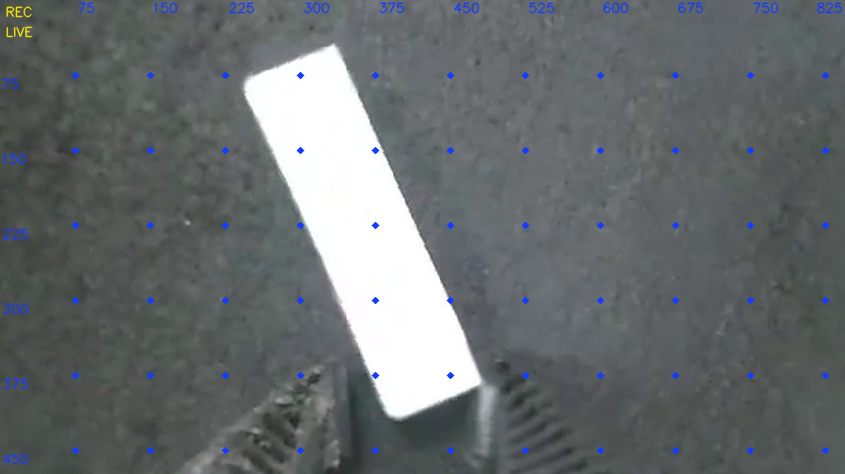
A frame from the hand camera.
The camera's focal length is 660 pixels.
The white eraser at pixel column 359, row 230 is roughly 0.021 m across.
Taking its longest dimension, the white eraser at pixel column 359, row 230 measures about 0.075 m.
